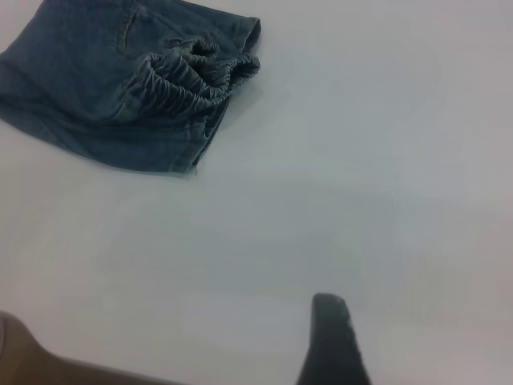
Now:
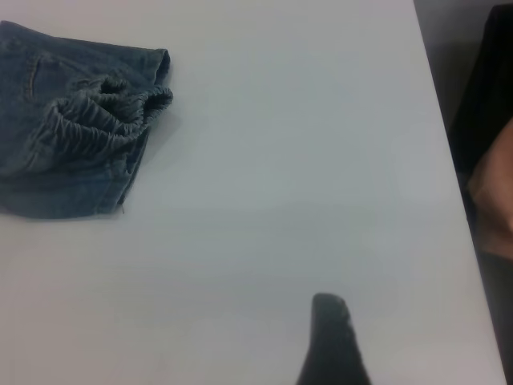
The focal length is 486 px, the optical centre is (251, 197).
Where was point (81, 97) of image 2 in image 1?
[174, 55]
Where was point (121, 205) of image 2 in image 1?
[195, 167]
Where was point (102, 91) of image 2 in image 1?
[193, 51]
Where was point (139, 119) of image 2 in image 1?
[225, 84]
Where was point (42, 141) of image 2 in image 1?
[131, 92]
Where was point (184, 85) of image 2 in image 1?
[271, 57]
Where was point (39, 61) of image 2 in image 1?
[135, 14]
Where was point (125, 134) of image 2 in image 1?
[210, 97]
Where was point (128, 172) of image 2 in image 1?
[206, 135]
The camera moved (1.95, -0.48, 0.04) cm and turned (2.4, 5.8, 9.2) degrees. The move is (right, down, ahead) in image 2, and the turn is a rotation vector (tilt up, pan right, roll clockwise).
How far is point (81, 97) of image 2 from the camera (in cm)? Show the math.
Match in image 1: (174, 55)
Lens distortion: small
Without the rotation = (174, 55) rotated by (-2.4, -5.8, -9.2) degrees = (103, 92)
Shift in x = 103 - 81 = 22 px
Pixels from centre = 103 - 251 = -148 px
Depth = (focal length · move right - pixels from centre · move ahead) / shift = (486 · 1.95 - (-148) · 0.04) / 22 = (947.7 - (-5.92)) / 22 = 953.62 / 22 = 43.3 cm
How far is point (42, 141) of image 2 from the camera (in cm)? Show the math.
Match in image 1: (131, 92)
Lens distortion: small
Without the rotation = (131, 92) rotated by (-2.4, -5.8, -9.2) degrees = (64, 135)
Shift in x = 64 - 42 = 22 px
Pixels from centre = 64 - 251 = -187 px
Depth = (focal length · move right - pixels from centre · move ahead) / shift = (486 · 1.95 - (-187) · 0.04) / 22 = (947.7 - (-7.48)) / 22 = 955.18 / 22 = 43.4 cm
